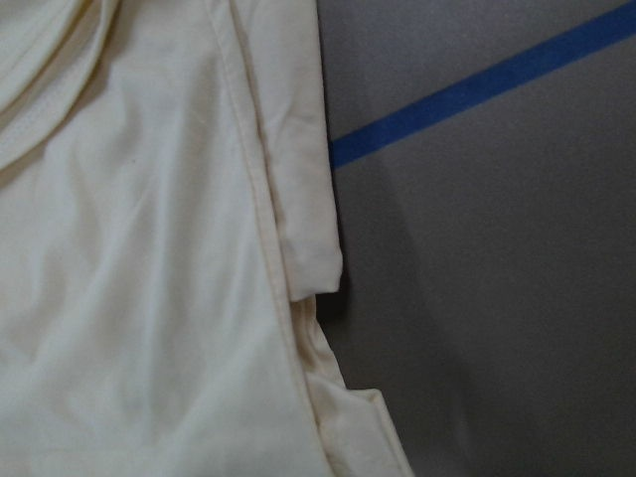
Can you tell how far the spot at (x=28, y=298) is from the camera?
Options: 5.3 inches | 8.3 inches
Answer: 8.3 inches
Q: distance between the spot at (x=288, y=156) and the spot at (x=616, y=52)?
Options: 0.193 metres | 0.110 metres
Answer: 0.110 metres
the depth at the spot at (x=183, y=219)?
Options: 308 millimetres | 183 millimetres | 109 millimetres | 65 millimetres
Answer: 183 millimetres
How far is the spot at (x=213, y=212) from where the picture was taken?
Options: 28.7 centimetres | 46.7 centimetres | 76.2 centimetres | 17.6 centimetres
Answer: 17.6 centimetres
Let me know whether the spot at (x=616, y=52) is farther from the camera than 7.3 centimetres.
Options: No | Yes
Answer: Yes
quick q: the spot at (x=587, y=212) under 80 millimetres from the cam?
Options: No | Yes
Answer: No
